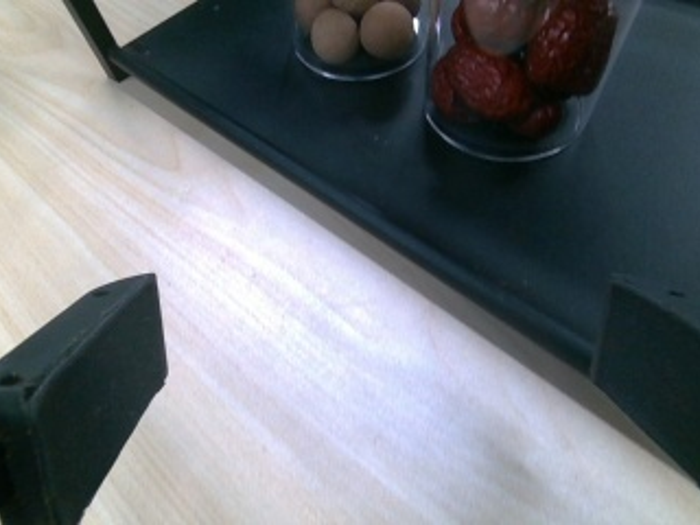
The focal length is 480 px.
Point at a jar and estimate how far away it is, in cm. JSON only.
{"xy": [521, 53], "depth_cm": 15.3}
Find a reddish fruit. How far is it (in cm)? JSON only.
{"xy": [569, 44], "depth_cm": 14.3}
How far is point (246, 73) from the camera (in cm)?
22.0
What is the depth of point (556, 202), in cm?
16.6
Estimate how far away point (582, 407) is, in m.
0.14
